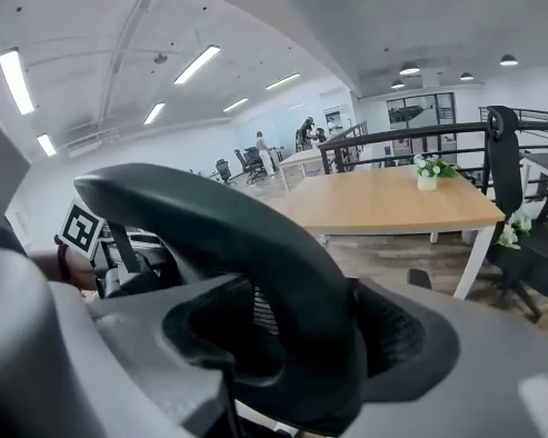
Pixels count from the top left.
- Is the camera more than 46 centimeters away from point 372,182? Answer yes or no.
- yes
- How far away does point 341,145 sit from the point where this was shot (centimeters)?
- 137.4 centimeters
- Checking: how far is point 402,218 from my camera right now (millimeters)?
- 588 millimeters
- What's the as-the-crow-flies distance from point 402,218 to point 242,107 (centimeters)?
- 718.2 centimeters
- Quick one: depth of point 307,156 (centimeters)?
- 270.6 centimeters
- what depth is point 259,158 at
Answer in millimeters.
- 6010 millimeters
